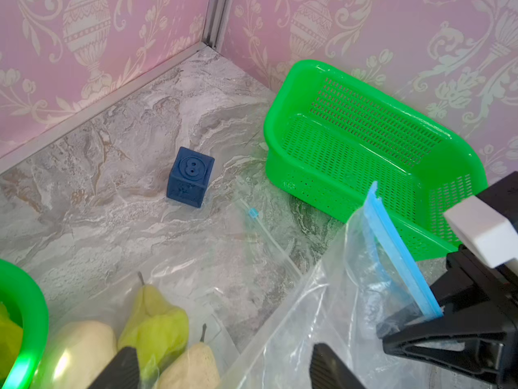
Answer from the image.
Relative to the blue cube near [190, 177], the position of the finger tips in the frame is lower.
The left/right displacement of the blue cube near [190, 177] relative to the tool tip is 4.9 cm to the left.
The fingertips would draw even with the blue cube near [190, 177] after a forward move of 29.2 cm.
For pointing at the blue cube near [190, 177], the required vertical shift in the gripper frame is down.
